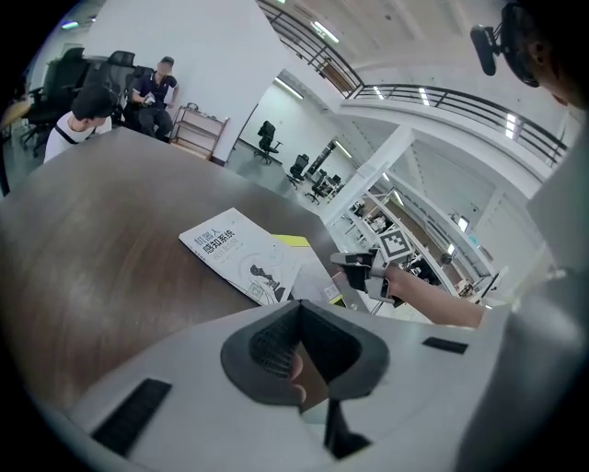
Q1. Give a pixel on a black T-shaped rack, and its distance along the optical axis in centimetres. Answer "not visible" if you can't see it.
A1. not visible

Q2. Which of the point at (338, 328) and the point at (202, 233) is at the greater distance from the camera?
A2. The point at (202, 233)

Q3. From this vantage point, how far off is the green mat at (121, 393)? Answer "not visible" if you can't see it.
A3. not visible

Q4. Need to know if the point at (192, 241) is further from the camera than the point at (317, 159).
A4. No

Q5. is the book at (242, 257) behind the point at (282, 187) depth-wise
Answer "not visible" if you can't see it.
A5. No

